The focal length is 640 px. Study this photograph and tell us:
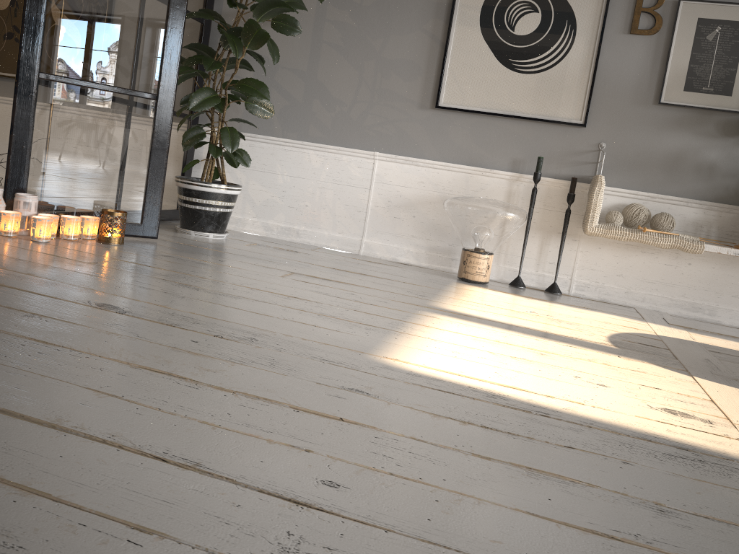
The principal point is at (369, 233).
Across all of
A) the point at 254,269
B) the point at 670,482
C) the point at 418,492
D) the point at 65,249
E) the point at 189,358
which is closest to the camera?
the point at 418,492

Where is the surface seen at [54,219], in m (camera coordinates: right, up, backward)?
(-1.28, 0.06, -2.59)

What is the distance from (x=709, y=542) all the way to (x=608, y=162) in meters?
2.64

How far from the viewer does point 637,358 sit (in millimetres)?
2134

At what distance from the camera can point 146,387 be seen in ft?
4.00

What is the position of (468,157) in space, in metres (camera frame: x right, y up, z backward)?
(0.55, 0.42, -3.54)

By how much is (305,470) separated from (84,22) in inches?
95.4

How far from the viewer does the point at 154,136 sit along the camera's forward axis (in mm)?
2919

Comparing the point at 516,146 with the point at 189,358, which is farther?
the point at 516,146

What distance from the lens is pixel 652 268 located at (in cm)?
332

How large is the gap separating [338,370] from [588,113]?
94.3 inches

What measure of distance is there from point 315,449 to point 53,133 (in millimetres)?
2236

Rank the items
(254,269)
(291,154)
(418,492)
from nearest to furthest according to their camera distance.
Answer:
(418,492), (254,269), (291,154)

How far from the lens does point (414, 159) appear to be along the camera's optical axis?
11.8ft

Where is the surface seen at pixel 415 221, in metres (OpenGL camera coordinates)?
(0.26, 0.07, -3.64)

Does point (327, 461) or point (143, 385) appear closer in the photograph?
point (327, 461)

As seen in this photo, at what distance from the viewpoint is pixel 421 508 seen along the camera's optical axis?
926 mm

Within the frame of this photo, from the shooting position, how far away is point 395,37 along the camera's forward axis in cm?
362

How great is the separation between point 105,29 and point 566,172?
2.36m

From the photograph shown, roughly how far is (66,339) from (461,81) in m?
2.63

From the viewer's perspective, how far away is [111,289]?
1.93 meters

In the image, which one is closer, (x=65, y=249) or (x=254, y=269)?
(x=65, y=249)

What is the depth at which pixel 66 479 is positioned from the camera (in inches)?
33.7
